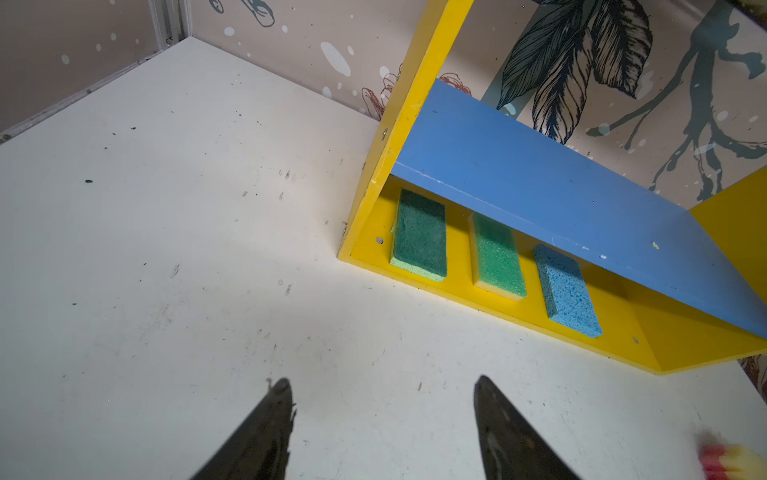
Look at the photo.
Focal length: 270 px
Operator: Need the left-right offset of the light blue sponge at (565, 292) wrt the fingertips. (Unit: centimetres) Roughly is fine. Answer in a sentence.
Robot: Lining my fingers up with the light blue sponge at (565, 292) takes a sideways move of 26 cm to the right.
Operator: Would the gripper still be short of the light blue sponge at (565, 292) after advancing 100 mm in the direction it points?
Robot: Yes.
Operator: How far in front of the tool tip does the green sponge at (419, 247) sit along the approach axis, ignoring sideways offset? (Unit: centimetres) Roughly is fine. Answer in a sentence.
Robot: The remaining forward travel before the fingers are even with the green sponge at (419, 247) is 22 cm.
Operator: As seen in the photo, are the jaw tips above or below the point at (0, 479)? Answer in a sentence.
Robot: In the photo, the jaw tips are above the point at (0, 479).
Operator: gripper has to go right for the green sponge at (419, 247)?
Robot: Yes.
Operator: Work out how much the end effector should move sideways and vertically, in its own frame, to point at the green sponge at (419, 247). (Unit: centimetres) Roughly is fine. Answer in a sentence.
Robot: To line the gripper up with the green sponge at (419, 247) in its own frame, it should move 5 cm to the right and 7 cm down.
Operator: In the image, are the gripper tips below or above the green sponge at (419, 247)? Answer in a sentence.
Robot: The gripper tips appear below the green sponge at (419, 247) in the image.
